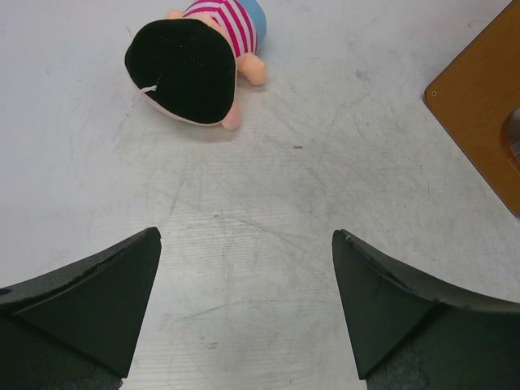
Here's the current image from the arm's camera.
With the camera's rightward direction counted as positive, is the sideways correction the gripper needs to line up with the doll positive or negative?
negative
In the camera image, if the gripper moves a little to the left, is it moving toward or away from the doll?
toward
